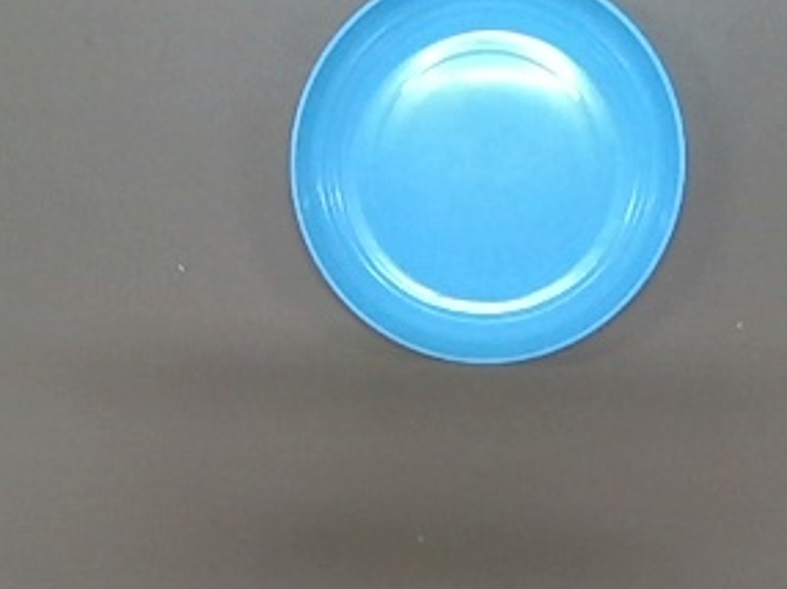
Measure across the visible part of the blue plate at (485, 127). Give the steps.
Physical span ≈ 19.6 cm
Opposite edges: (293, 162), (683, 162)
Apparent span = 683 − 293 = 390 px
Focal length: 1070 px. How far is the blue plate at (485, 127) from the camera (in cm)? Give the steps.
Depth = focal length × physical span ÷ apparent span = 1070 × 19.6 ÷ 390 = 53.8 cm
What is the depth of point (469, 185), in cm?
55.5
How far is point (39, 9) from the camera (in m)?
0.543
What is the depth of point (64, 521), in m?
0.620
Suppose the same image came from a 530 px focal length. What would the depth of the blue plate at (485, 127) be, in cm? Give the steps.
Depth = focal length × physical span ÷ apparent span = 530 × 19.6 ÷ 390 = 26.6 cm
